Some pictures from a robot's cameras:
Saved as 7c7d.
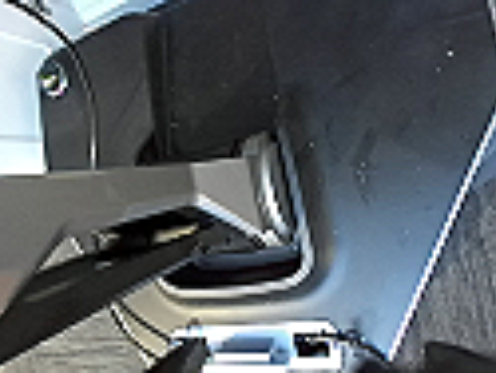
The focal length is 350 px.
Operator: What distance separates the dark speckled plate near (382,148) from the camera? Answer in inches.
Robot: 15.2 inches
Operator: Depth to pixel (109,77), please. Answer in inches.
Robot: 21.7 inches
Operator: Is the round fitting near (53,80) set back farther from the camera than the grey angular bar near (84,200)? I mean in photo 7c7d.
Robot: yes
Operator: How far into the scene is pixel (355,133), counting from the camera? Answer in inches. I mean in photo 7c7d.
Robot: 15.7 inches
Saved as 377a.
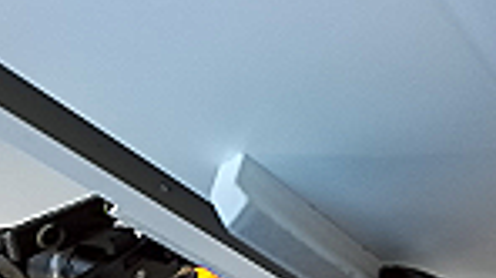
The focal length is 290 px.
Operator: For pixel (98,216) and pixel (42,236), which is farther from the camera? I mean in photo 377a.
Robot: pixel (98,216)
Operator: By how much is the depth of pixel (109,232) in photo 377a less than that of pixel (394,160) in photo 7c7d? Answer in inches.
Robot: 4.9 inches
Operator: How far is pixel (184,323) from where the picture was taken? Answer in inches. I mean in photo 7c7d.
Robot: 19.0 inches
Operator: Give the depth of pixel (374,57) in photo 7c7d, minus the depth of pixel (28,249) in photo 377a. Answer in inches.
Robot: 6.4 inches
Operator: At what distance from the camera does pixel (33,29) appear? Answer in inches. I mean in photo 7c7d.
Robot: 27.5 inches
